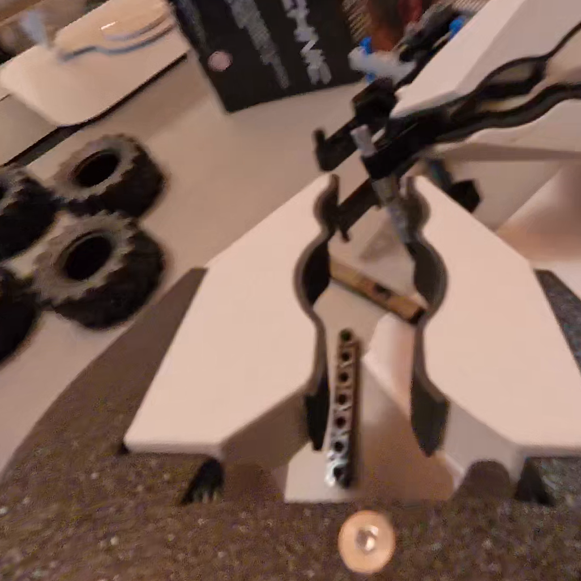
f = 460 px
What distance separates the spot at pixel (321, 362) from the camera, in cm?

7.8 cm.

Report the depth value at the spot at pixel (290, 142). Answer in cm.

26.4 cm.

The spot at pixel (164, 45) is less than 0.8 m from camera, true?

Yes.

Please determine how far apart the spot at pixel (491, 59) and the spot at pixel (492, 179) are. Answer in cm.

10.0 cm.

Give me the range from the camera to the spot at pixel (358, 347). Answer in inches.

7.4 in.

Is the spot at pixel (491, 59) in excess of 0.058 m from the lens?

Yes.

